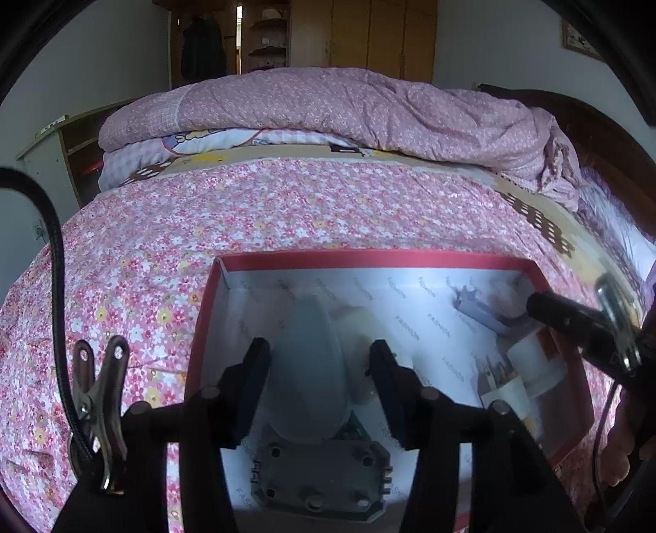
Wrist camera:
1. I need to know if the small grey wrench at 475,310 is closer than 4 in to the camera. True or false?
false
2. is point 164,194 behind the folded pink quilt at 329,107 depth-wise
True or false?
false
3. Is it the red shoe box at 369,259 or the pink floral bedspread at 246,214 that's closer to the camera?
the red shoe box
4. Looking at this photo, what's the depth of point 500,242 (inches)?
11.1 in
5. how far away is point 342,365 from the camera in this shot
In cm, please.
10.9 cm
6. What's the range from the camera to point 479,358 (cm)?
15.1 cm
